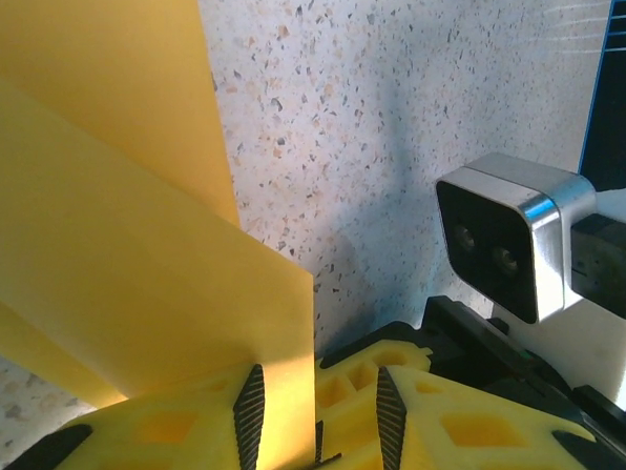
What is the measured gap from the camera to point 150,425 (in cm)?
6.9

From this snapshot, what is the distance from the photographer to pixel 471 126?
0.222 m

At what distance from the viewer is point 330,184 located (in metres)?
0.141

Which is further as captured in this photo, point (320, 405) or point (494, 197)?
point (320, 405)

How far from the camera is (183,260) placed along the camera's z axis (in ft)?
0.263

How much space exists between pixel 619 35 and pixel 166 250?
613 mm

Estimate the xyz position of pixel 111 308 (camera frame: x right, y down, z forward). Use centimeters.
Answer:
(-3.8, 1.4, 7.7)

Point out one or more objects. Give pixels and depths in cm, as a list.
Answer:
- paper (116,245): 7.4 cm

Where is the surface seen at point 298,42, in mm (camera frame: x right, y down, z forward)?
(-4, -55, 117)

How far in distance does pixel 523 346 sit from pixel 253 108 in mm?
125

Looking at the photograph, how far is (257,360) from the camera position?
0.096 meters

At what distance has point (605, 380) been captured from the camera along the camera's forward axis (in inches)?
4.95

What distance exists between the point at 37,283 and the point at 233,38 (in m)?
0.071

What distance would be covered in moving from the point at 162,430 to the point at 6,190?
48 millimetres

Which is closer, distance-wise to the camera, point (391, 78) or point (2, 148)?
point (2, 148)

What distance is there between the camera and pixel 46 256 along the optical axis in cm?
7.1

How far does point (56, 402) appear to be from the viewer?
0.087 meters

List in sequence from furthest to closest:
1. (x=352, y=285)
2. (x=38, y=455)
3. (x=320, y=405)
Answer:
(x=352, y=285) → (x=320, y=405) → (x=38, y=455)
